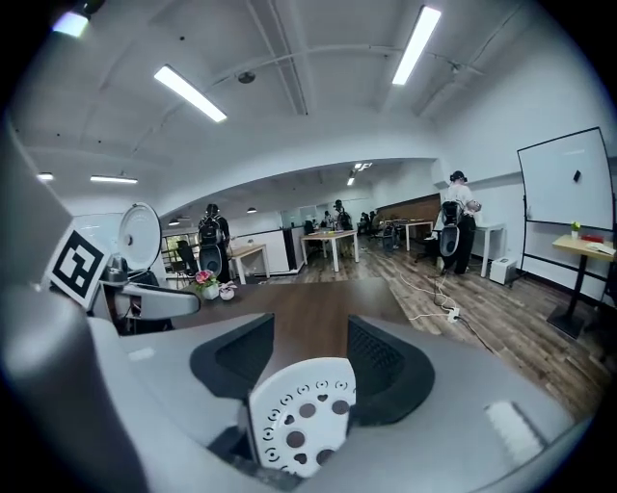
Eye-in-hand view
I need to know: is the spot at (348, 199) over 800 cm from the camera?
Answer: no
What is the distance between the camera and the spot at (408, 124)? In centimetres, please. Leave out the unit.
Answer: 215
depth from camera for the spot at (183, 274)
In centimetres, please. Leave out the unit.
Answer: 321
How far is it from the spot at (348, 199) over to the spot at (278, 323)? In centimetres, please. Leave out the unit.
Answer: 508
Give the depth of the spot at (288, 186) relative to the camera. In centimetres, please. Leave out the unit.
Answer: 496
